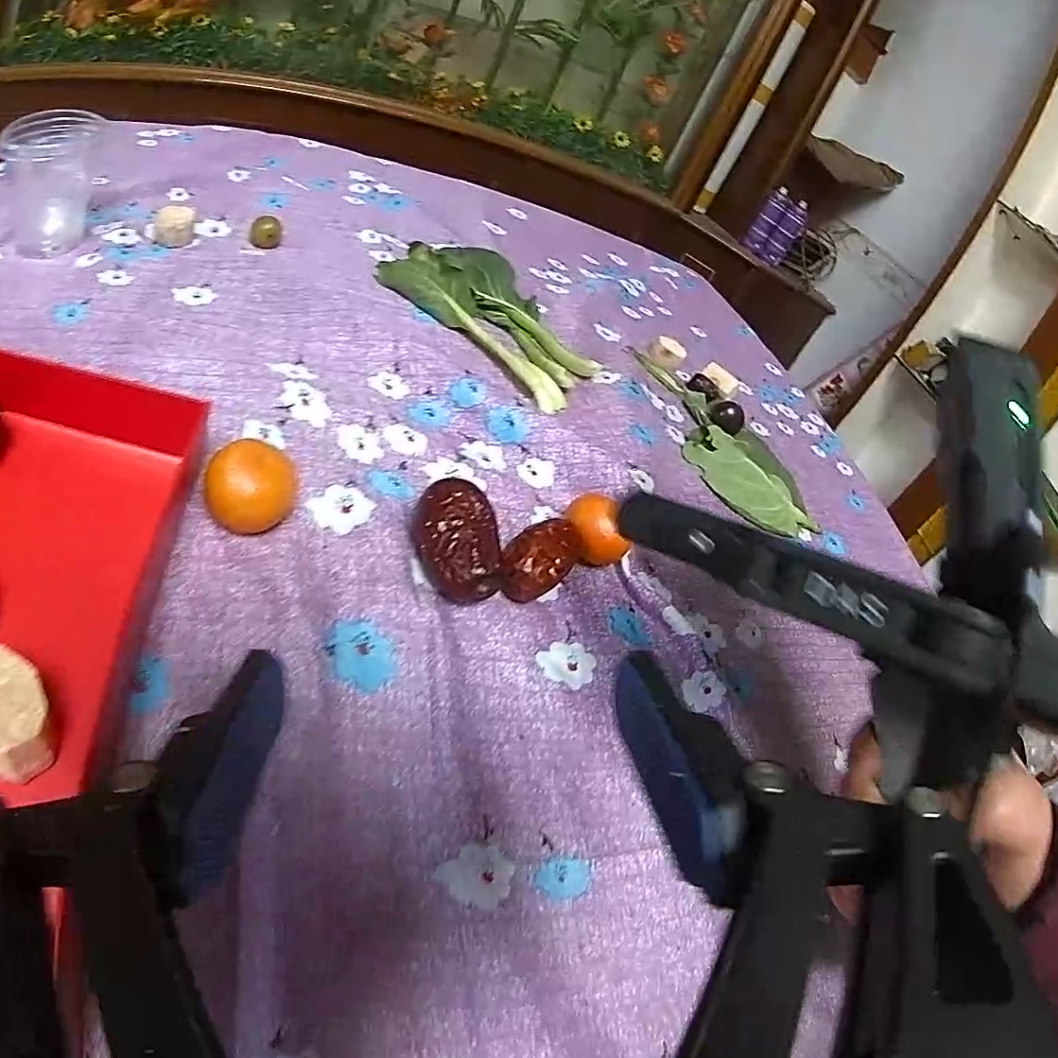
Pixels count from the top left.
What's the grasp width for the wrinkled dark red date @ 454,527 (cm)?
Just about 3.2 cm.

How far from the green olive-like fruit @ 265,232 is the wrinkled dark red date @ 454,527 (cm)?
Best guess: 27.5 cm.

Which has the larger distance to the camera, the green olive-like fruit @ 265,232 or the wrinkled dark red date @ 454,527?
My answer is the green olive-like fruit.

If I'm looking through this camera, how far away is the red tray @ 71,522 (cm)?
Its depth is about 18.1 cm.

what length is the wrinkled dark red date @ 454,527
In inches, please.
Roughly 1.9 in at its longest.

